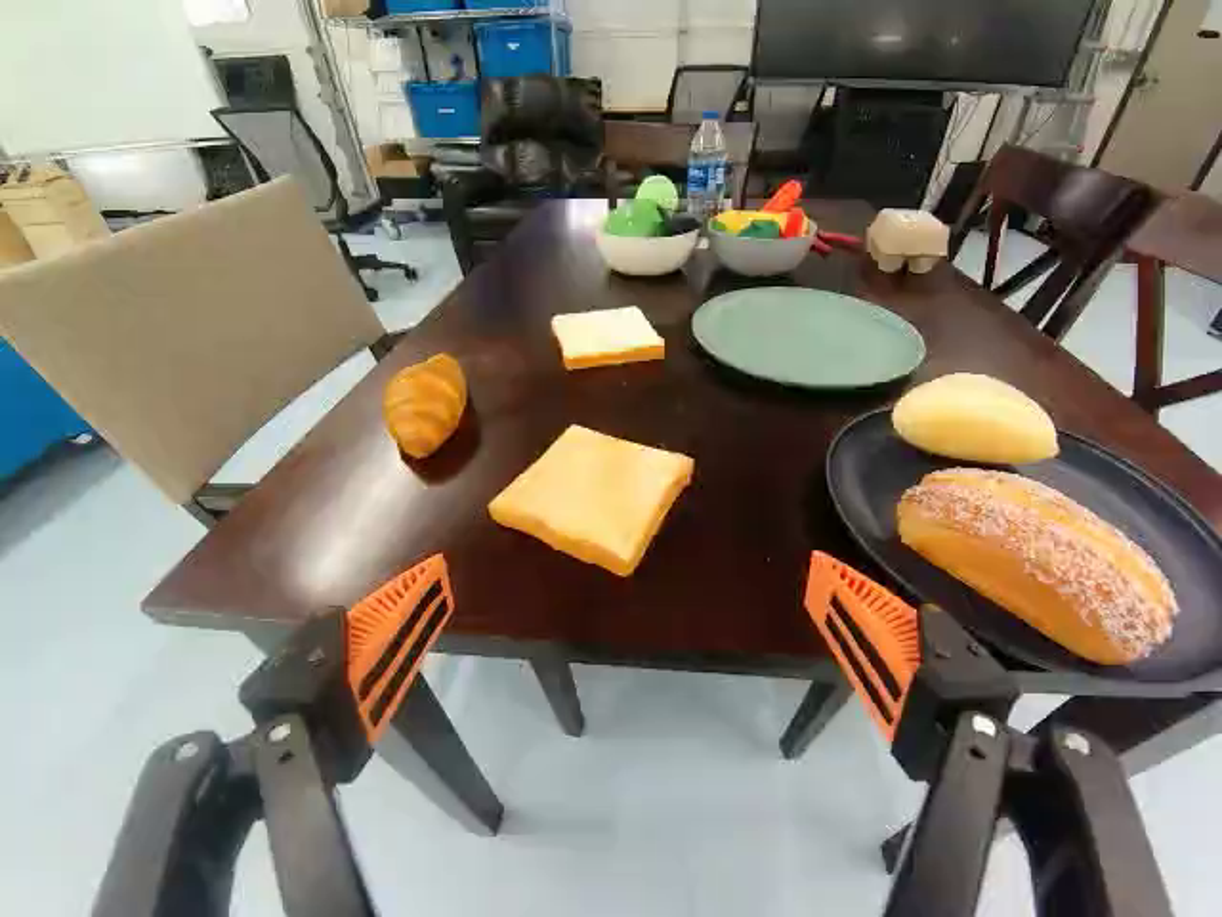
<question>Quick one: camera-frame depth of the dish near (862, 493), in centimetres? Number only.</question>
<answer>33.8</answer>
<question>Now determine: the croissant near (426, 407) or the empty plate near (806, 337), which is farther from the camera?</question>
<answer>empty plate</answer>
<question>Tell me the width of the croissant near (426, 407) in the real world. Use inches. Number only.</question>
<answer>3.4</answer>
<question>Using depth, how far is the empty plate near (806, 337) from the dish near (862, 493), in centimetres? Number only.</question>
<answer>27.0</answer>
